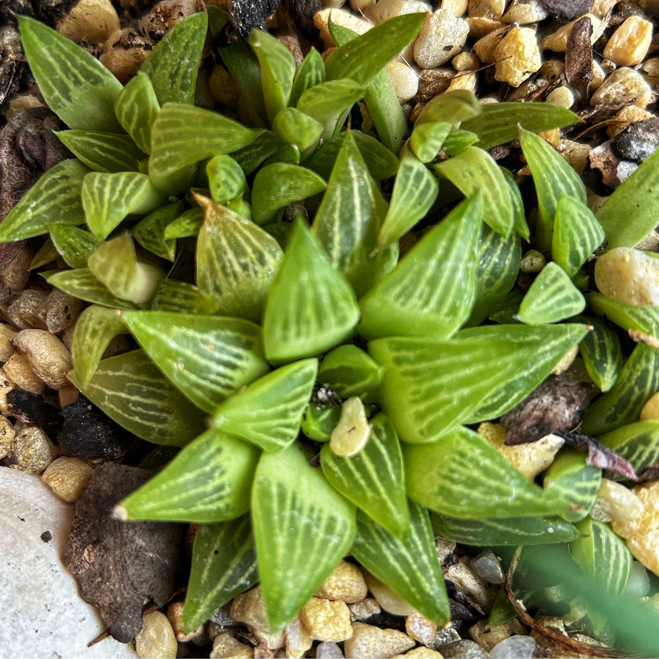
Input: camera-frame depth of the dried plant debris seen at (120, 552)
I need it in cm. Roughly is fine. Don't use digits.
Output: Fourteen centimetres.
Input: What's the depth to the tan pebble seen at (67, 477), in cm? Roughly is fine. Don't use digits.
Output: Fifteen centimetres.
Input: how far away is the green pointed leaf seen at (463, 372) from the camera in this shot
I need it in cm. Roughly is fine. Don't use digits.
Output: Twelve centimetres.
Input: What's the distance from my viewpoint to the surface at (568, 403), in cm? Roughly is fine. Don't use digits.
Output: Fourteen centimetres.
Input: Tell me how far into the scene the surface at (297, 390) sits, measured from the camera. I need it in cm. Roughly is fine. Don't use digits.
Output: Twelve centimetres.
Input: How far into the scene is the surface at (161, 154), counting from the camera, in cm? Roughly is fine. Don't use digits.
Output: Thirteen centimetres.
